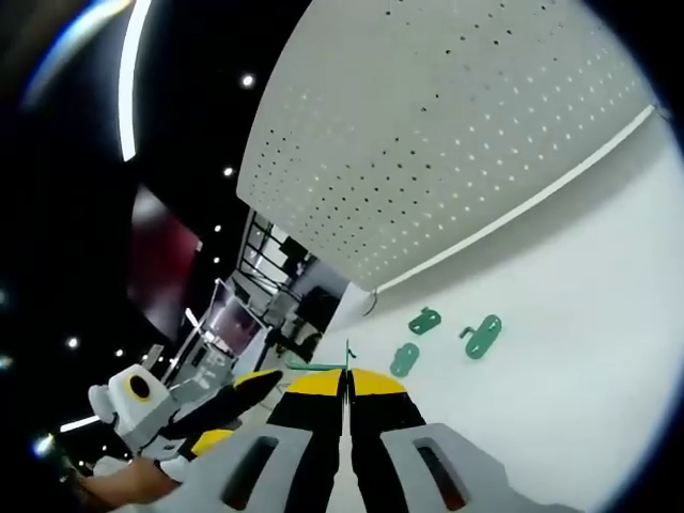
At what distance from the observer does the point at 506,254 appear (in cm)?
21.7

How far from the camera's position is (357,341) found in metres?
0.41

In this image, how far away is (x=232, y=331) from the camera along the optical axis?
0.78 m

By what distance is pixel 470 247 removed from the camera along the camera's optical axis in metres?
0.29

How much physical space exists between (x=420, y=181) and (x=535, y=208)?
0.525 ft

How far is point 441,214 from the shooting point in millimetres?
287

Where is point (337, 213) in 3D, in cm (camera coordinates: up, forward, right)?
(8.3, 36.2, -1.4)

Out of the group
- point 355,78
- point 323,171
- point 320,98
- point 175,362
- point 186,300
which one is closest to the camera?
point 355,78

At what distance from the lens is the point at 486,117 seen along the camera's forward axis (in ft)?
0.55

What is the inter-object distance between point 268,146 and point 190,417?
371 millimetres

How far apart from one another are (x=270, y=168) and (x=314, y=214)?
112mm

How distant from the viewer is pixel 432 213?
0.29 m

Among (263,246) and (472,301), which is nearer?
(472,301)

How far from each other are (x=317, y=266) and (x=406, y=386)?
7.256 ft

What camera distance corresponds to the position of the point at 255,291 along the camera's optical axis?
5364 millimetres

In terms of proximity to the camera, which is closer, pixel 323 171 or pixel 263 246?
pixel 323 171

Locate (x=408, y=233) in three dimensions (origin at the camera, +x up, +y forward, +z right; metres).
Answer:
(0.047, 0.335, 0.096)
